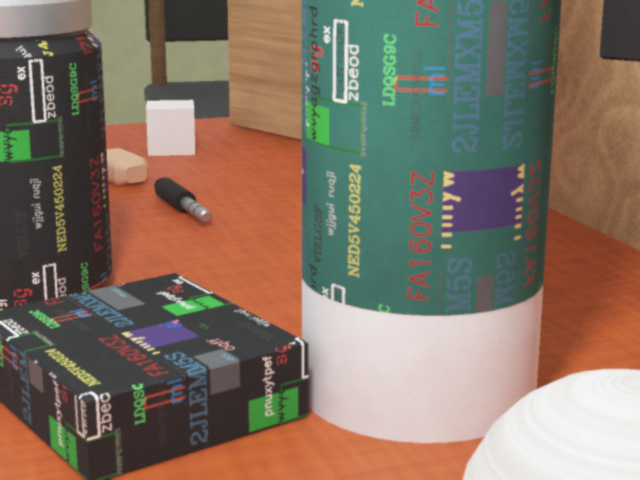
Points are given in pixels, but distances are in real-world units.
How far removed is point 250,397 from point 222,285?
0.139 meters

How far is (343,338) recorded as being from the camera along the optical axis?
1.126 feet

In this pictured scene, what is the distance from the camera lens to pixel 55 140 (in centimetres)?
42.7

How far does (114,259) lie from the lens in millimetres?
511

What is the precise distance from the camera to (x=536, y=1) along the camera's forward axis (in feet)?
1.036

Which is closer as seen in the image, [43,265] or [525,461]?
[525,461]

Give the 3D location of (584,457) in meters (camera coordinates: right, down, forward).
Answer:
(0.047, 0.039, 0.207)

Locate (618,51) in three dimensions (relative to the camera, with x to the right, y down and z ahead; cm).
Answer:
(9.0, -5.7, 34.9)

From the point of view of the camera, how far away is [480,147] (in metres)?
0.318

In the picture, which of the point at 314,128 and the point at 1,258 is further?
the point at 1,258

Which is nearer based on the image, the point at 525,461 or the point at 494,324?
the point at 525,461

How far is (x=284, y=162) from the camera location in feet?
2.275

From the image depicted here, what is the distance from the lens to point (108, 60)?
154.22 inches

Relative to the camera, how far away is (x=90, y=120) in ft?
1.444

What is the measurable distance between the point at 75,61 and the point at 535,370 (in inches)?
7.92

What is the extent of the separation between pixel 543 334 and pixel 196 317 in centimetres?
13.5

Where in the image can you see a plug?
(126, 168)

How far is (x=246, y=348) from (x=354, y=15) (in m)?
0.103
